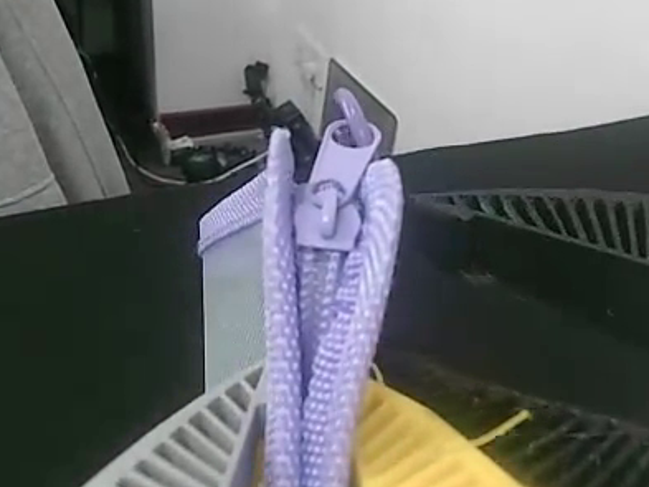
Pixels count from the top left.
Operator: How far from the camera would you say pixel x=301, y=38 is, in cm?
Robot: Approximately 161.7 centimetres.
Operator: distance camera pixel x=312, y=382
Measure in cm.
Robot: Roughly 11.0 centimetres.
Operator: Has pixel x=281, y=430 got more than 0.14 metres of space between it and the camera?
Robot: no
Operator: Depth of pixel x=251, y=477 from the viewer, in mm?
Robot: 109 millimetres or so.
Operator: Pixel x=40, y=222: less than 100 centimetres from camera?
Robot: yes
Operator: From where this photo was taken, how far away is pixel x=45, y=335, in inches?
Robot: Roughly 17.3 inches.
